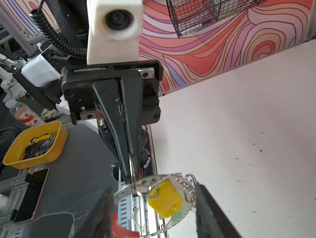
[request] Which way and how far, on each of its three axes, should the hand travel to reach the yellow tag at x=165, y=201?
[reply] Along the gripper's own axes, the yellow tag at x=165, y=201 is offset from the fingertips by 1.1 cm to the right, 3.8 cm down and 2.2 cm forward.
